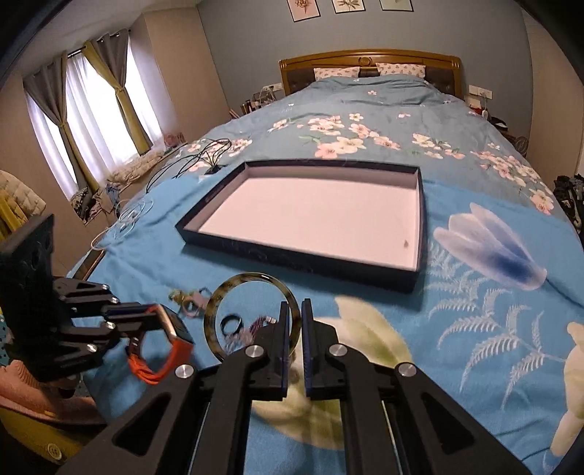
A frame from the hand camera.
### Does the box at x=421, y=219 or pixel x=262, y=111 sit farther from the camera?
Pixel x=262, y=111, by depth.

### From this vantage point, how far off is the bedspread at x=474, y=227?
It's about 204 mm away.

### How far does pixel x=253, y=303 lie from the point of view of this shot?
205 mm, roughly.

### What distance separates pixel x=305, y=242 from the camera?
247 mm.

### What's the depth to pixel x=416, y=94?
Pixel x=416, y=94 sits about 1117 mm away.

